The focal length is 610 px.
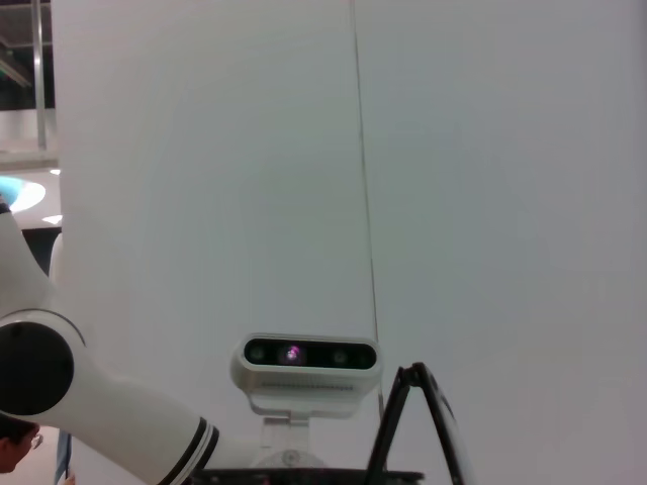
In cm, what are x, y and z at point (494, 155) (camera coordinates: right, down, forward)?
(20.8, -11.4, 77.9)

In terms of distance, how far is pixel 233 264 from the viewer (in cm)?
79.0

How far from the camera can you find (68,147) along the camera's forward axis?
0.805 meters

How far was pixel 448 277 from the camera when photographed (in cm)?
77.8

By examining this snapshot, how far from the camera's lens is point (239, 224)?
79.1 cm

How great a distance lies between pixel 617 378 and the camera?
0.762m

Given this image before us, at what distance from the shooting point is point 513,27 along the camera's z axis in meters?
0.779

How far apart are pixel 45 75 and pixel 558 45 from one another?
137.42 inches

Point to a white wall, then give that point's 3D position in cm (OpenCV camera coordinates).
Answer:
(484, 201), at (19.6, -5.5, 77.8)

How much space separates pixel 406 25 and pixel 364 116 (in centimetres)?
12.7

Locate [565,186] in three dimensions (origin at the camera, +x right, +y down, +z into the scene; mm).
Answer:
(295, -73, 774)

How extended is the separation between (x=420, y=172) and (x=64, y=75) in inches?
18.93

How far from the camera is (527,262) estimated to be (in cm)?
77.4

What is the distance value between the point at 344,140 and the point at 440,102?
0.431 feet

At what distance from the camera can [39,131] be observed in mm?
3435
